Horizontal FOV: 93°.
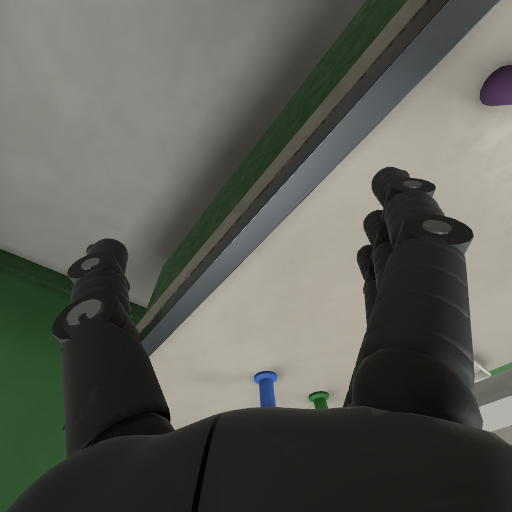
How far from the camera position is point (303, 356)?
0.692 metres

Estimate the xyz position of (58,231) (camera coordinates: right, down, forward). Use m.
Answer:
(-1.099, -0.136, 1.346)

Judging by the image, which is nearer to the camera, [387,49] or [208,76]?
[387,49]

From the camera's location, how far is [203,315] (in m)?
0.558

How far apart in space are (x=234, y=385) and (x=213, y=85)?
1.136m

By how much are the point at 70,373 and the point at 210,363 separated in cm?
67.7

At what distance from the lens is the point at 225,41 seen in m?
0.910

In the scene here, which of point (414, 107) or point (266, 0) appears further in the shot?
point (266, 0)

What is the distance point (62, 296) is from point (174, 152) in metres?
1.128

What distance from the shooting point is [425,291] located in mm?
52

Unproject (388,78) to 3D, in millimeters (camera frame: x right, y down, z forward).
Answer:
(144, -193, 264)

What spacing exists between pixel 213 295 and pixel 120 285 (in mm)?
423

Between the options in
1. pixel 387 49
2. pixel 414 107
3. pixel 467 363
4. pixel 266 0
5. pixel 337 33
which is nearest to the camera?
pixel 467 363

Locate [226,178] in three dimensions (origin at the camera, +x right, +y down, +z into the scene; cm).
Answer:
(-14.9, -39.2, 122.3)

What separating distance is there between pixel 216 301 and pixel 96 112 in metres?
1.039

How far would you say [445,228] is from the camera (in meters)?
0.069

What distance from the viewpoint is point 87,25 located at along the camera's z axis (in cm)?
86.2

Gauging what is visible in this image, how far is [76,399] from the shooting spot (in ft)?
0.203

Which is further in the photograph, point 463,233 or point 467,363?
point 463,233

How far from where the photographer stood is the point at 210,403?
841 mm

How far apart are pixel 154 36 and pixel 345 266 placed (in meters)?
1.074

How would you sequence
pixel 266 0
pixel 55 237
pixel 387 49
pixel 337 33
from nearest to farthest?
pixel 387 49, pixel 266 0, pixel 337 33, pixel 55 237

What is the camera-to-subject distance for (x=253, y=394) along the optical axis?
0.819 metres
